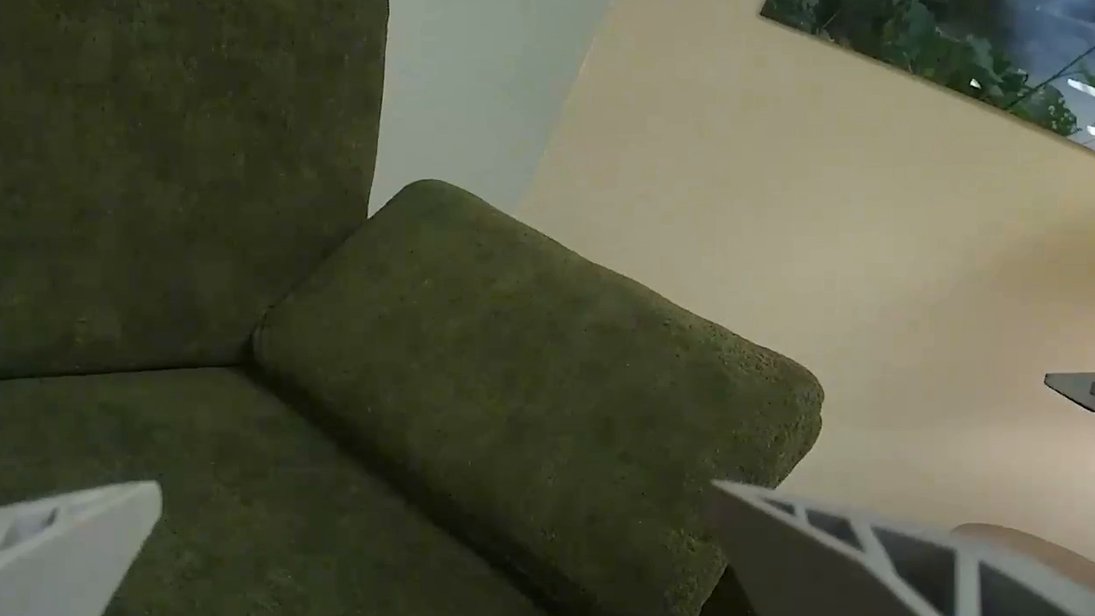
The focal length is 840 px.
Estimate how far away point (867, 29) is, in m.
1.490
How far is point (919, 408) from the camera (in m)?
1.438
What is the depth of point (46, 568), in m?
0.086
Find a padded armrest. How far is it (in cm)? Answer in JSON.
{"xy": [538, 398], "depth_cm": 68.9}
